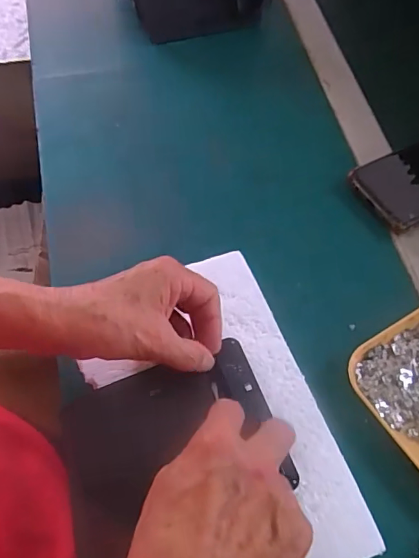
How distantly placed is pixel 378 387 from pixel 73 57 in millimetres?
470

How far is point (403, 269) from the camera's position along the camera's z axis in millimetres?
420

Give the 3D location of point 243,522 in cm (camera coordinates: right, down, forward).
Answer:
(1.5, 11.0, 19.8)

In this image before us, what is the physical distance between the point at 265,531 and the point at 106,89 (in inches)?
18.49

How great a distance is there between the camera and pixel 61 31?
1.915 ft

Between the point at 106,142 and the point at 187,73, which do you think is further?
the point at 187,73

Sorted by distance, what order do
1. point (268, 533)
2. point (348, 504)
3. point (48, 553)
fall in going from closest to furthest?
point (268, 533) → point (348, 504) → point (48, 553)

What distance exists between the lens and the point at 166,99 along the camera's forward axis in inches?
20.58

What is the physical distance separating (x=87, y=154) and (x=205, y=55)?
7.38 inches

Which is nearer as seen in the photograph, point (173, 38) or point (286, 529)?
point (286, 529)

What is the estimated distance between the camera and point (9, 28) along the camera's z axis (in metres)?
1.756

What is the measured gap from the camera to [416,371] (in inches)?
13.79

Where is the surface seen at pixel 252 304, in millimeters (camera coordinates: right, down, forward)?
(34, 22, 373)

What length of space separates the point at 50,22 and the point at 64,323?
0.471m

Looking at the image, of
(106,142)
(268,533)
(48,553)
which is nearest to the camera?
(268,533)

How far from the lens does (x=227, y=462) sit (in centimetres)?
20.9

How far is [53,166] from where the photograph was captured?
0.476 m

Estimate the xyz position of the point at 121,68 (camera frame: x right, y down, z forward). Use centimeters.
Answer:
(-9.5, -22.3, 54.2)

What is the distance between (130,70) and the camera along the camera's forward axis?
54.1cm

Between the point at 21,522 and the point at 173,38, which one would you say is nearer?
the point at 21,522

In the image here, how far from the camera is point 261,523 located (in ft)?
0.662

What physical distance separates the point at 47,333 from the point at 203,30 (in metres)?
0.450

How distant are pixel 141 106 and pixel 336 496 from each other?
1.385 ft
